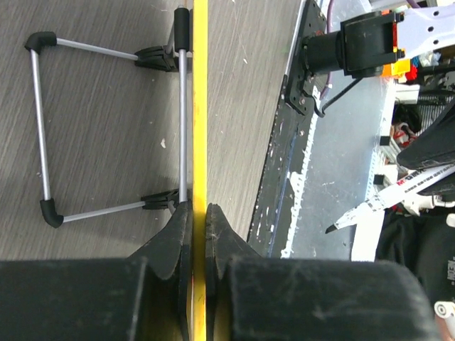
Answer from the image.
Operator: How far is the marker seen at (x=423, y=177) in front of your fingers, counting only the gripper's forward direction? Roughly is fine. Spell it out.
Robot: Two centimetres
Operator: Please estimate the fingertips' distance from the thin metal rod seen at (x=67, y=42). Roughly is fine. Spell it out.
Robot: Twenty centimetres
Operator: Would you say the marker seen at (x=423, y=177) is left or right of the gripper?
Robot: Right
